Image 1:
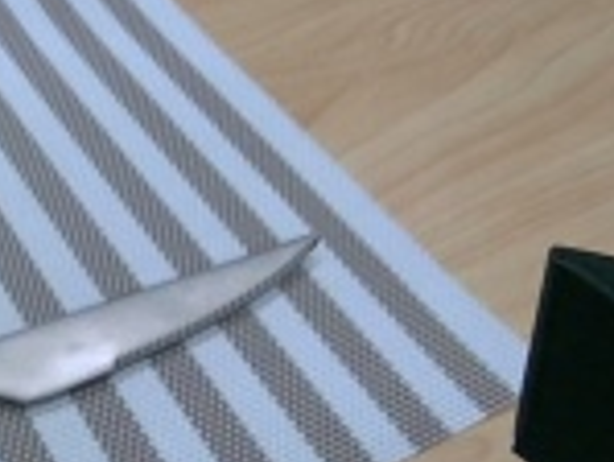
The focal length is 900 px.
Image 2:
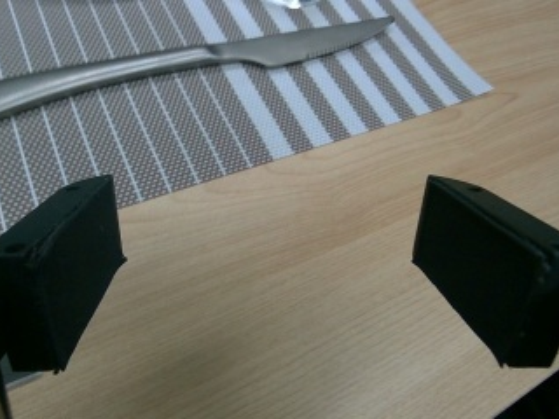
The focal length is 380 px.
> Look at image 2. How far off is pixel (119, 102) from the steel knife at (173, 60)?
3.5 cm
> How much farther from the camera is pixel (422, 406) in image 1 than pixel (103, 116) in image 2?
6.5 cm
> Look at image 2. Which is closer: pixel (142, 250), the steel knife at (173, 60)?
pixel (142, 250)
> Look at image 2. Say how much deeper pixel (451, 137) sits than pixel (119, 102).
4.3 cm
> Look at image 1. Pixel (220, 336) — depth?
23.5 cm
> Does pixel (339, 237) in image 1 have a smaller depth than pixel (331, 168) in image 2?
no
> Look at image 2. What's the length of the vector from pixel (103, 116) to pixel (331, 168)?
11.0 cm
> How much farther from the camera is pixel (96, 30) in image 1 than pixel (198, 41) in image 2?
12.4 cm
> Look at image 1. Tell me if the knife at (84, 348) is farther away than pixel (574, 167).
no
